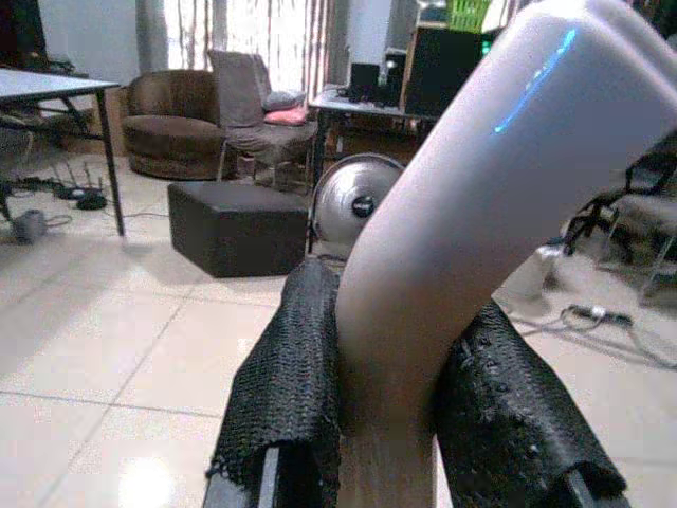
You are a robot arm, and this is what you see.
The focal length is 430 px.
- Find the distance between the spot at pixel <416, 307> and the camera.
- 63 millimetres
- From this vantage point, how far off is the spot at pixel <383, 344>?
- 67 millimetres
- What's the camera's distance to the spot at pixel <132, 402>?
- 1019 millimetres
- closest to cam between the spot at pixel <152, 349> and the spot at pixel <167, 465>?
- The spot at pixel <167, 465>
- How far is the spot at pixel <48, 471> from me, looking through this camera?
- 858 millimetres
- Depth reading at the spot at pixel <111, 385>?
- 1059 millimetres
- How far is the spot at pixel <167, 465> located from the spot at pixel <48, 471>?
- 226 millimetres
